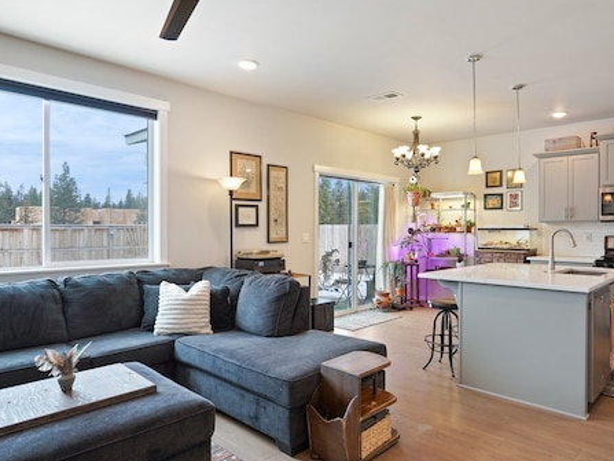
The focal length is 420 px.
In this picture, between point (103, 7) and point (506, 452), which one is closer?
point (506, 452)

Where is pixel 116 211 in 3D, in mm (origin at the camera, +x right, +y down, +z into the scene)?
(-1817, -182, 4199)

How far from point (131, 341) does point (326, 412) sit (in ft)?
5.18

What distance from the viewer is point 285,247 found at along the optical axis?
5.42m

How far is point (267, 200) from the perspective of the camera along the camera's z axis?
5213 mm

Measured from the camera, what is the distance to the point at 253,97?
4.88 m

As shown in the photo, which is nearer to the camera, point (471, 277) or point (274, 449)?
point (274, 449)

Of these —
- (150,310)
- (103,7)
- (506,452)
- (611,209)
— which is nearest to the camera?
(506,452)

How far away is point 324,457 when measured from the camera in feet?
7.86

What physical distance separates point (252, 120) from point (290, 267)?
1.88 metres

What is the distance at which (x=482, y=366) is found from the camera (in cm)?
334

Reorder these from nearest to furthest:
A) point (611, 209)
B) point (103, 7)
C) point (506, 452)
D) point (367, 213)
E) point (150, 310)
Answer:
1. point (506, 452)
2. point (103, 7)
3. point (150, 310)
4. point (611, 209)
5. point (367, 213)

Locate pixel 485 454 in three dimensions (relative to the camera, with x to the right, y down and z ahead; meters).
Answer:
(1.06, 1.33, 2.44)

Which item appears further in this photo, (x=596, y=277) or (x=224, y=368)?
(x=596, y=277)

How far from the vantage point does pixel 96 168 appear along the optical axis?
13.4 feet

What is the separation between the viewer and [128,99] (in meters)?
4.10

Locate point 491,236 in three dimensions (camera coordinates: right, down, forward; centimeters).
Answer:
(299, 9, 667)

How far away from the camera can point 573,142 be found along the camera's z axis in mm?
5550

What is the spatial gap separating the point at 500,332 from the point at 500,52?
2.32 metres

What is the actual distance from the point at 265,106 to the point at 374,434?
3.98 m

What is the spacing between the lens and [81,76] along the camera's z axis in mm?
3845

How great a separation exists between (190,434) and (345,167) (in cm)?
473

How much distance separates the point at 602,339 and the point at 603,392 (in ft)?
1.78
